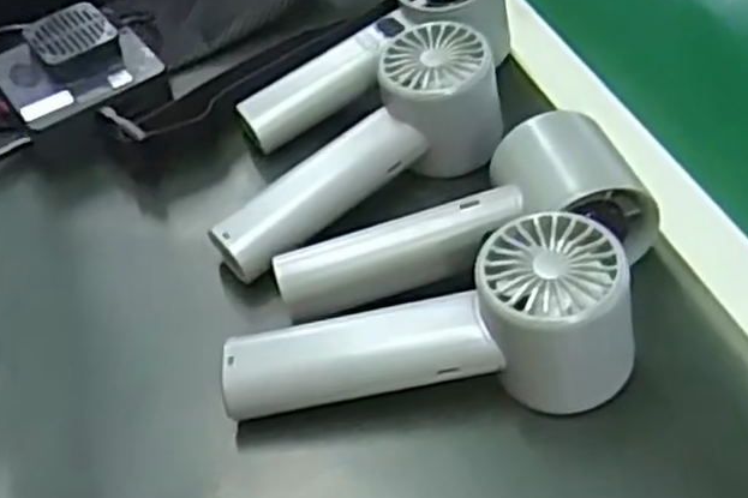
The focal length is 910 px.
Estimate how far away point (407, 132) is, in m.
0.41
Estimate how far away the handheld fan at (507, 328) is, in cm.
35.4
